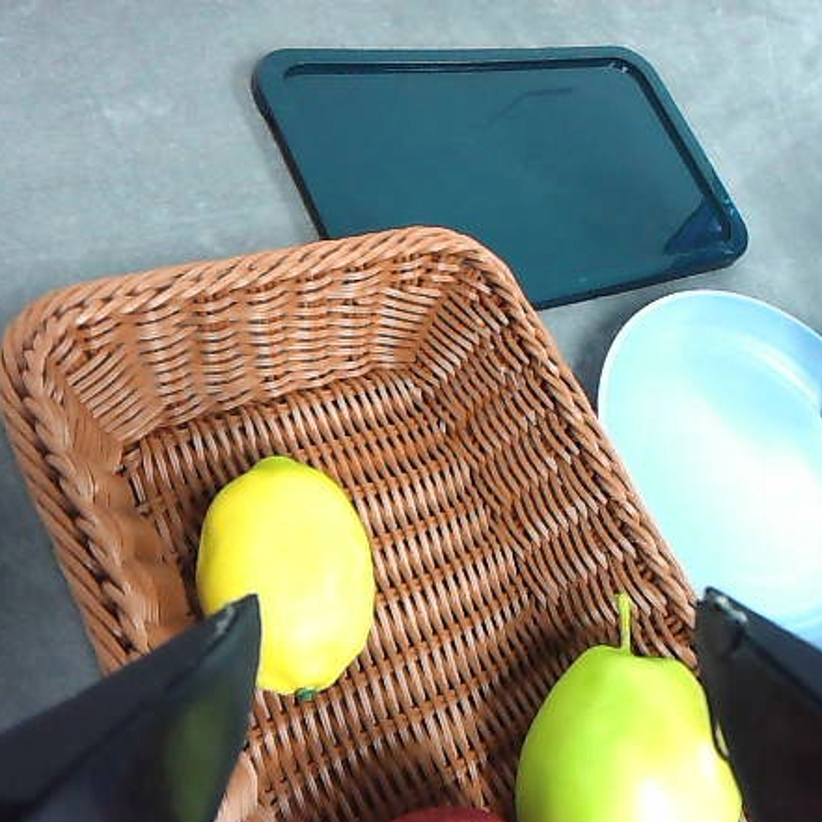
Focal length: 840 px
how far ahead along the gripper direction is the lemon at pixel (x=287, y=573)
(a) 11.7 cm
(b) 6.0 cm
(a)
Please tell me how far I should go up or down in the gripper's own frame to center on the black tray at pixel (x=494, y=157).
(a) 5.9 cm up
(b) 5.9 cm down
(a)
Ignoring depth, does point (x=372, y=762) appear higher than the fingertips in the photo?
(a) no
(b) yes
(a)
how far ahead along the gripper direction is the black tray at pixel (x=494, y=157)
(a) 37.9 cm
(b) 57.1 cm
(a)
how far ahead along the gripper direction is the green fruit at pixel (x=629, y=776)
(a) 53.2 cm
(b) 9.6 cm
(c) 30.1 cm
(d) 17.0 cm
(b)
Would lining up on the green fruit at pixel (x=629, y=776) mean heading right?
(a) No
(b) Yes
(b)
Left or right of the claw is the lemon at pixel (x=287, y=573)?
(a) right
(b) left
(b)
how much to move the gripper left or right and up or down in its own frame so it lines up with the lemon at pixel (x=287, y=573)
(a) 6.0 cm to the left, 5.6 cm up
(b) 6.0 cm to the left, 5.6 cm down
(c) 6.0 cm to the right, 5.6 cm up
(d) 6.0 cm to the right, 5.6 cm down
(b)
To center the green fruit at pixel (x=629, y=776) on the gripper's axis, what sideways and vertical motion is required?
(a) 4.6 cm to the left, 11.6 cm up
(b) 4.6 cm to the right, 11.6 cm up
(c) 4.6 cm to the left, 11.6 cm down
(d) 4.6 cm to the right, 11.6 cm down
(d)
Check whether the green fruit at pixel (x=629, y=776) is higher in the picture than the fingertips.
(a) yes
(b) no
(b)
